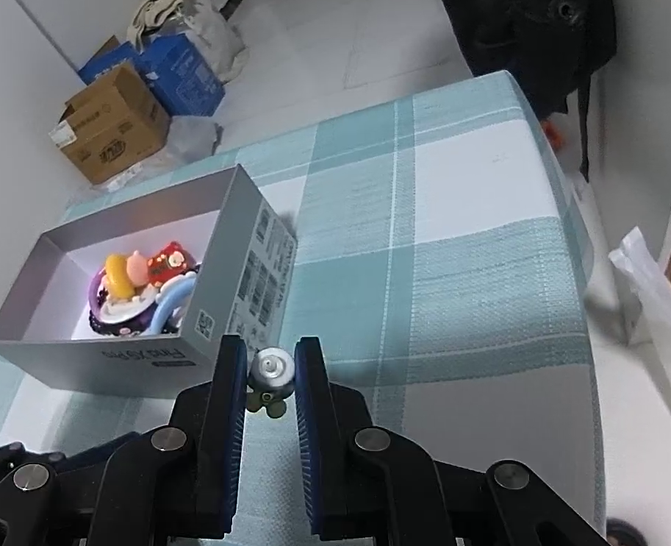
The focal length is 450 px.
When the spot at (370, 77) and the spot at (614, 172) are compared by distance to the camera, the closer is the spot at (614, 172).
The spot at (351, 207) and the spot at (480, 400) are 13 centimetres apart.
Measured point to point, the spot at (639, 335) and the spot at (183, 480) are 60 centimetres apart.
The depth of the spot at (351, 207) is 25 centimetres.
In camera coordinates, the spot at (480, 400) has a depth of 16 centimetres.
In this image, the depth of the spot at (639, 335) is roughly 49 centimetres.
